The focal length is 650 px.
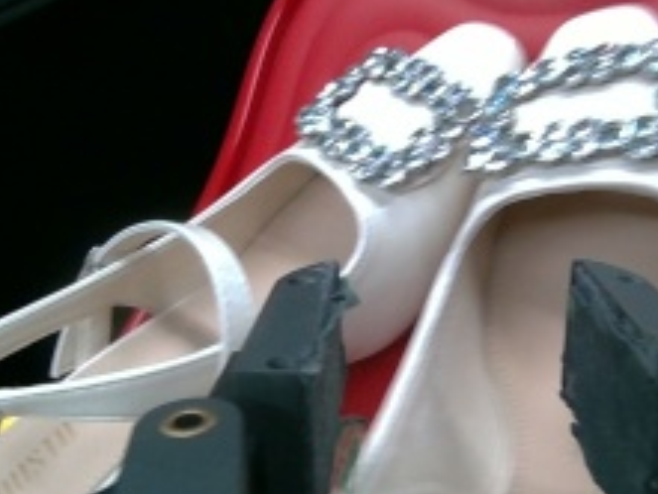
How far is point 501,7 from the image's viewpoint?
22.9 cm

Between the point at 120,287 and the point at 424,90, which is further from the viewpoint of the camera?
the point at 120,287

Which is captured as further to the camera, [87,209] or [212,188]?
[87,209]

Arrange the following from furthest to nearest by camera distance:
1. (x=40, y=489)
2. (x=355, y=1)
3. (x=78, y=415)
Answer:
1. (x=355, y=1)
2. (x=40, y=489)
3. (x=78, y=415)

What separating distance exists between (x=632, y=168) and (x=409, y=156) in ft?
0.188

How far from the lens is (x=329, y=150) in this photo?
0.187 meters

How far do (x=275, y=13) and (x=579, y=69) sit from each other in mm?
172

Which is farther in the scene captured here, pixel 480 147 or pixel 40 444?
pixel 40 444

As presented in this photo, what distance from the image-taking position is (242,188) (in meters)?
0.221

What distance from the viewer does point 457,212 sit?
0.591 feet

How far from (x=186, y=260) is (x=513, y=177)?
101mm

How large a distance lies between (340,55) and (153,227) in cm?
12.6

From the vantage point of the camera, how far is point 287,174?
21.5 centimetres

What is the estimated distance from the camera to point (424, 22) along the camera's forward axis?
9.84 inches

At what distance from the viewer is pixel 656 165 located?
15.2cm

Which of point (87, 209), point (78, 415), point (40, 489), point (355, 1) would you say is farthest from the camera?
point (87, 209)

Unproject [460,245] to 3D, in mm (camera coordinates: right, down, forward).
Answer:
(37, 0, 181)

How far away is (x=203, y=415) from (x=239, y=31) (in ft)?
4.175

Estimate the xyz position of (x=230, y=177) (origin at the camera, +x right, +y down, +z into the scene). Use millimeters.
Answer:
(-41, -30, 287)

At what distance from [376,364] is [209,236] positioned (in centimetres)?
6.7

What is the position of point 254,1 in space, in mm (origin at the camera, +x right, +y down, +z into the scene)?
(-136, -464, 1271)

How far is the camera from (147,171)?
3.992ft

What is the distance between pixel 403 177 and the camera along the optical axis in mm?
173
